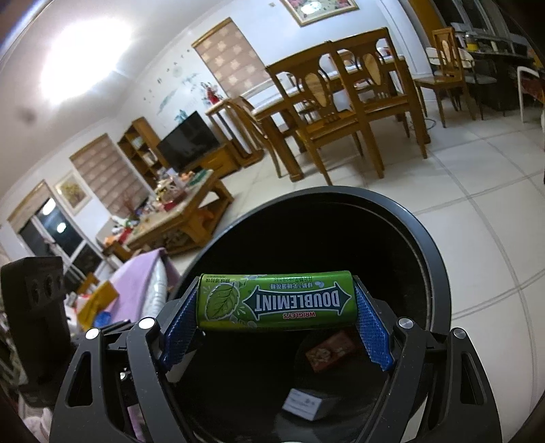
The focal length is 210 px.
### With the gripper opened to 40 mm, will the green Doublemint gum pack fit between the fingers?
yes

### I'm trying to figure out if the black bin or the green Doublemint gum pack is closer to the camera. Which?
green Doublemint gum pack

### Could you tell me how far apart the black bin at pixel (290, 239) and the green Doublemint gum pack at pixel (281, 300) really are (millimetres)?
187

